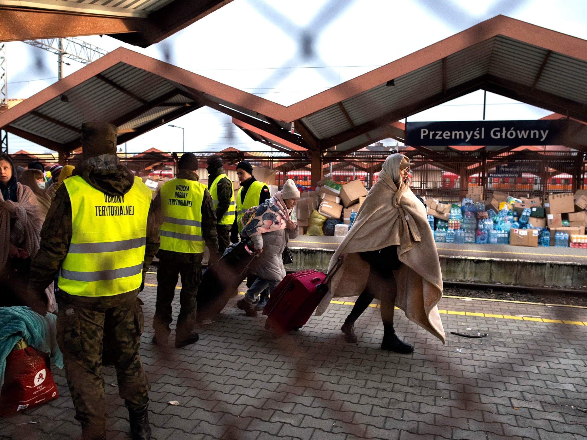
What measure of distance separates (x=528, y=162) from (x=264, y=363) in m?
10.0

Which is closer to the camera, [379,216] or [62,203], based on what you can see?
[62,203]

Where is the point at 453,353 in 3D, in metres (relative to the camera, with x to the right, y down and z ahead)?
(1.37, 1.15, 3.77)

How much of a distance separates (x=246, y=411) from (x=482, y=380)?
68.4 inches

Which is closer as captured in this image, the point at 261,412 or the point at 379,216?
the point at 261,412

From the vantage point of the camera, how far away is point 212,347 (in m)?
3.86

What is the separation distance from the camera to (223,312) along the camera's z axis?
4.93m

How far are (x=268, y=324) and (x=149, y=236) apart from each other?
6.16ft

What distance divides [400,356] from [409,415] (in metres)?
1.00

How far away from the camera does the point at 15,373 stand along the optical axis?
2.67m

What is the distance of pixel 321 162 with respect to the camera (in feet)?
37.9

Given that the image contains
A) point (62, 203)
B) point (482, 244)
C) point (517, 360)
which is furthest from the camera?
point (482, 244)

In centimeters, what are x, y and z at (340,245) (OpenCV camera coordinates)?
(39, 21, 368)

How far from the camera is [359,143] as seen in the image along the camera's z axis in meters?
14.6

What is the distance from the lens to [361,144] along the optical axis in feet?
47.3

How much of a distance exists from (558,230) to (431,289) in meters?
7.39

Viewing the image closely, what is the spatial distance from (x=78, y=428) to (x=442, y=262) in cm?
564

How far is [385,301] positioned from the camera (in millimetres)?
3787

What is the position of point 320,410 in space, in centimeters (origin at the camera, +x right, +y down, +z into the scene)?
(17, 121, 280)

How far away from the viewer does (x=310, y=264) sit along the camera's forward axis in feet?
24.8

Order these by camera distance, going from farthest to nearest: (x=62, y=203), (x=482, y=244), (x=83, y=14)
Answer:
(x=482, y=244) → (x=62, y=203) → (x=83, y=14)

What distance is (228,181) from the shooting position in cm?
488

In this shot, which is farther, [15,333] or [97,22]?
[15,333]
